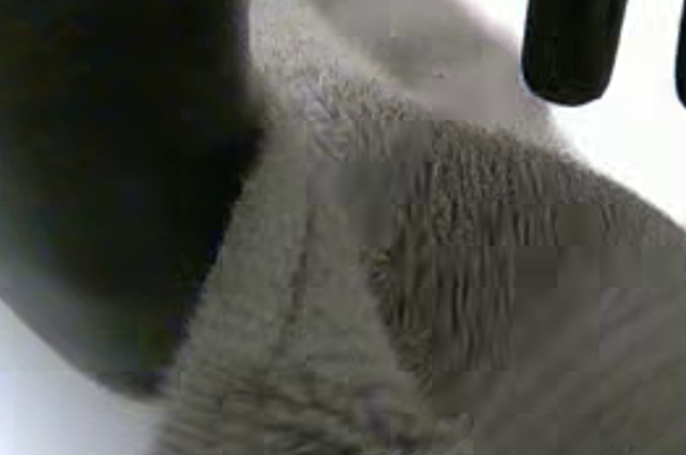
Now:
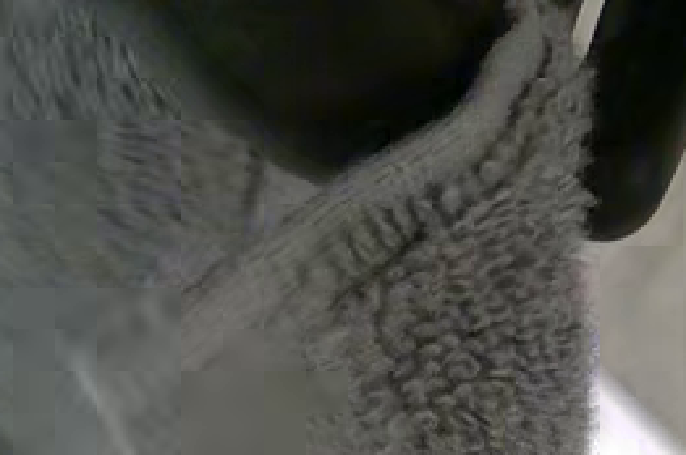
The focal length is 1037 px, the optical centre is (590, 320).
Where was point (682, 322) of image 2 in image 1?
out of view
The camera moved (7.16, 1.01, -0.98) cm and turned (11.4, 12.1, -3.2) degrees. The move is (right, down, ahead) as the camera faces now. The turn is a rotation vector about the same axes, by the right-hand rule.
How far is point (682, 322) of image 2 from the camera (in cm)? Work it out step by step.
Same point in image 1: out of view, so can't triangulate
Estimated depth ≈ 69.4 cm
